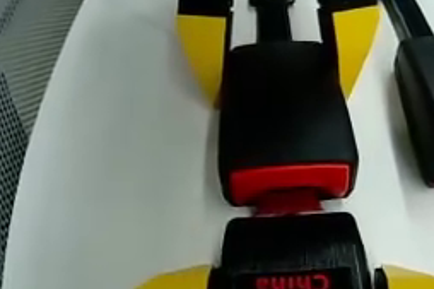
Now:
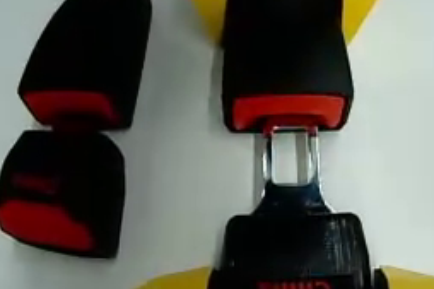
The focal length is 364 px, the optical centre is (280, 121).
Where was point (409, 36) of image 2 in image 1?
out of view
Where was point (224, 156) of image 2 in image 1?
[427, 212]
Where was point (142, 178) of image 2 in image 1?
hidden
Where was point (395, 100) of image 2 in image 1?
out of view
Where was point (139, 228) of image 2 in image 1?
out of view
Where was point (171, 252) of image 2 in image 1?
out of view
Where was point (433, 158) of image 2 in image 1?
out of view
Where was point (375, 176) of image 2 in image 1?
out of view
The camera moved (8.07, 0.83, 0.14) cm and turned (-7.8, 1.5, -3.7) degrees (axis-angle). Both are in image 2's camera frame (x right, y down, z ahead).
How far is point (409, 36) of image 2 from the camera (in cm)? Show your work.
Match in image 1: out of view, so can't triangulate
Estimated depth ≈ 18.7 cm
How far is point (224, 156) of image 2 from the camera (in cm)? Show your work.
Match in image 1: (427, 212)
Lens distortion: too large to triangulate
Estimated depth ≈ 14.9 cm
